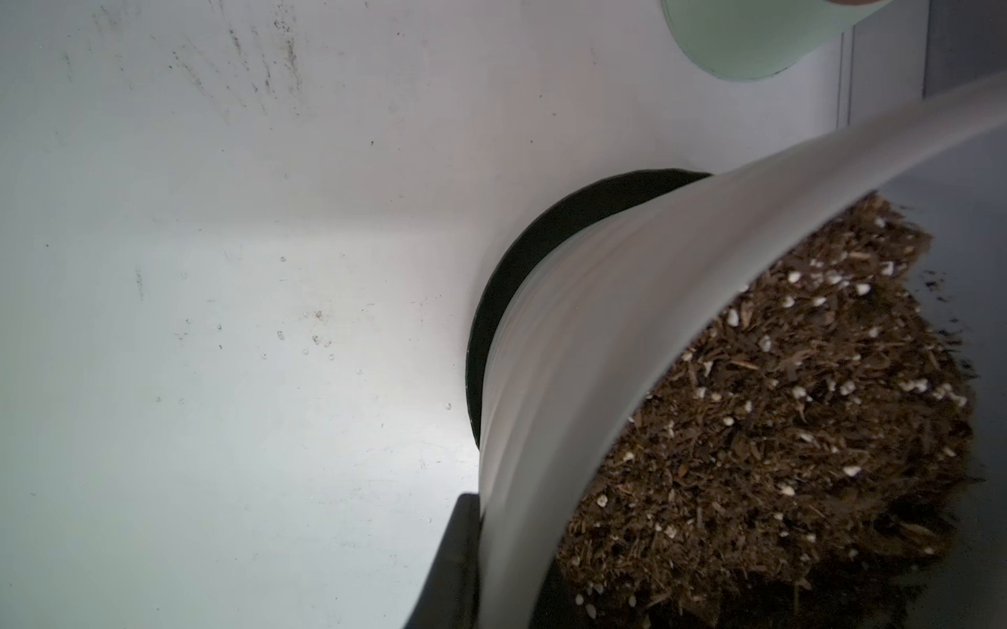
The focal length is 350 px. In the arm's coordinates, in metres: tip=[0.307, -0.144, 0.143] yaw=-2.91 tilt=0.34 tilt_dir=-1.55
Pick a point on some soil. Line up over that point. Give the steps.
Soil: at (790, 407)
Where the gripper would land: (483, 366)
Error right in the image ≈ 0.124 m
Error up in the image ≈ 0.006 m (measured parallel to the ground, though from here the point appears below the landing spot)
Image right, in the arm's axes = (cos(yaw), sin(yaw)) = (cos(-2.91), sin(-2.91)) = (-0.973, -0.230)
Image up, in the arm's axes = (-sin(yaw), cos(yaw)) = (0.230, -0.973)
Move = error right · image right + error up · image up = 0.124 · (-0.973, -0.230) + 0.006 · (0.230, -0.973) = (-0.119, -0.034) m
Goal = tip + move = (0.307, -0.144) + (-0.119, -0.034) = (0.188, -0.178) m
Length of the move = √((-0.119)² + (-0.034)²) = 0.124 m
Already lined up (within 0.02 m)? 0.124 ≥ 0.02, so no
